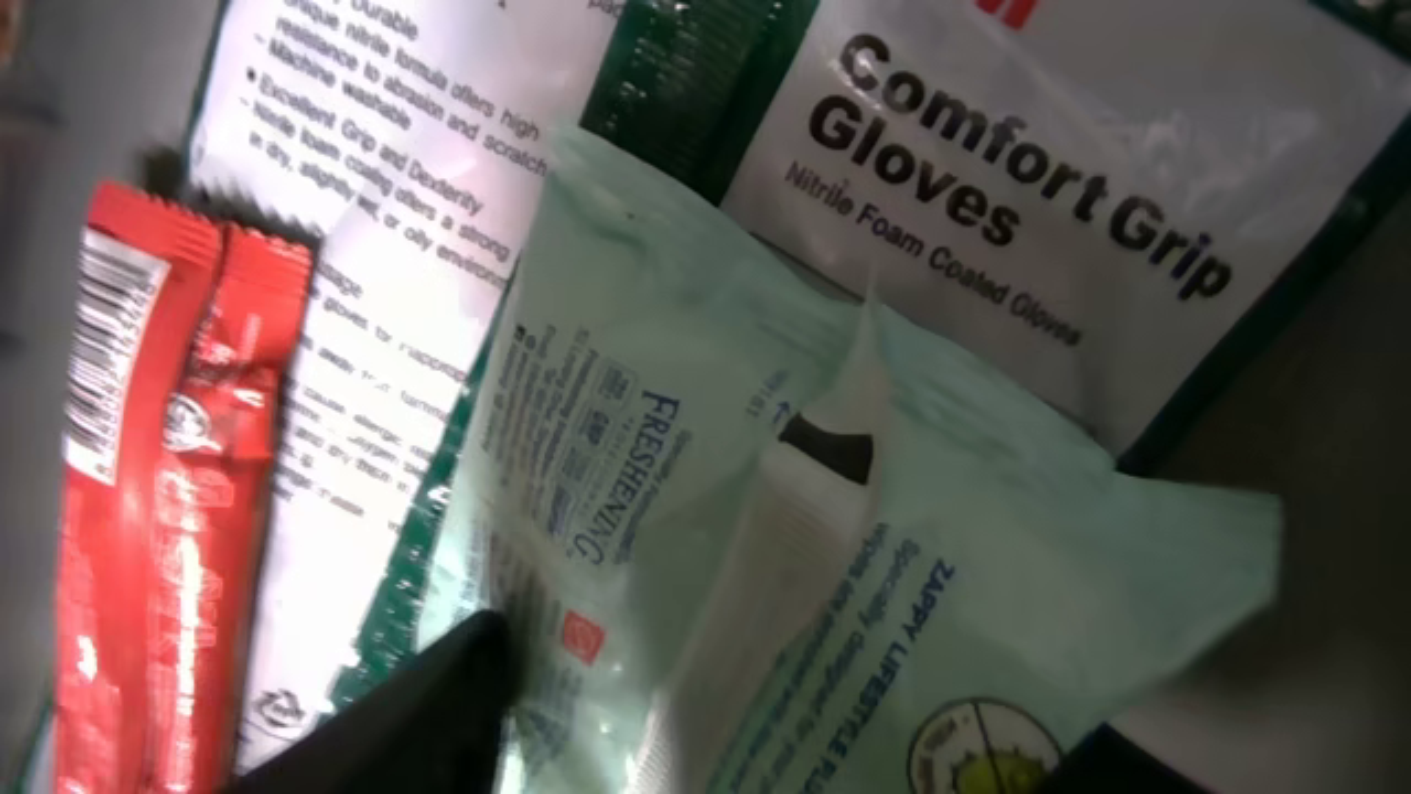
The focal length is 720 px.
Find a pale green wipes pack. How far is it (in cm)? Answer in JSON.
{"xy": [841, 583], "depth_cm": 7.0}
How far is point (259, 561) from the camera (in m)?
0.110
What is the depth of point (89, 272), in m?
0.098
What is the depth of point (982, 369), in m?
0.083
